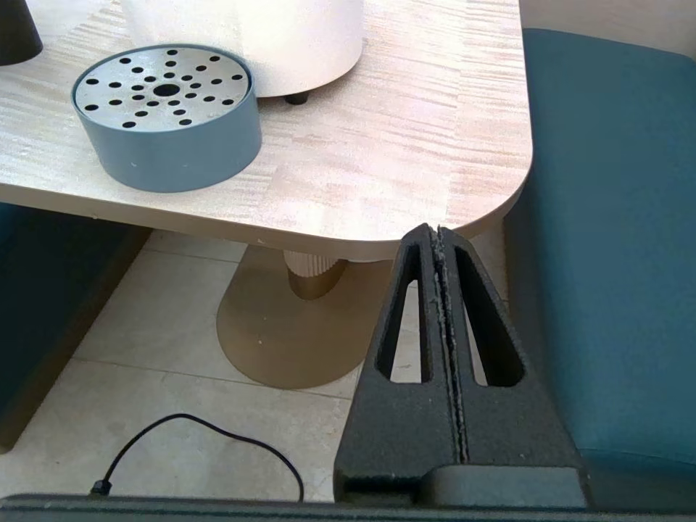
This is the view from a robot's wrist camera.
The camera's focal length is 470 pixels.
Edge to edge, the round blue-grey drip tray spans 11 cm.
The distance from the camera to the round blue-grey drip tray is 30 cm.
